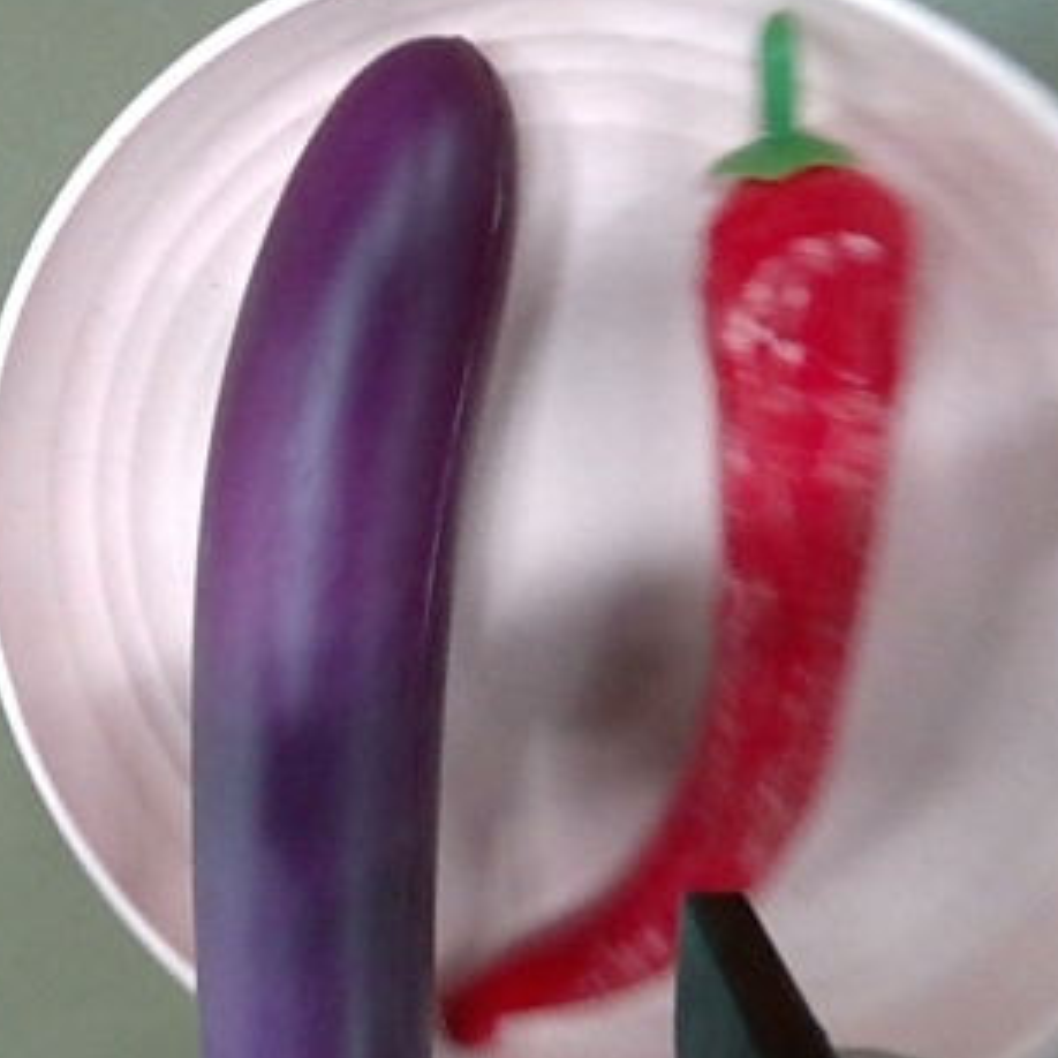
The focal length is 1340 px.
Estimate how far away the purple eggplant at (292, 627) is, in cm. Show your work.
Actual span ≈ 3.7 cm
Endpoints: (195, 619), (446, 640)
Apparent span = √((446 − 195)² + (640 − 619)²) = 252 px
Distance = focal length × actual span ÷ apparent span = 1340 × 3.7 ÷ 252 = 19.7 cm
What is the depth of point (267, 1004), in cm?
19.5
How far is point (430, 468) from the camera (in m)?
0.192
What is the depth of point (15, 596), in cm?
23.3
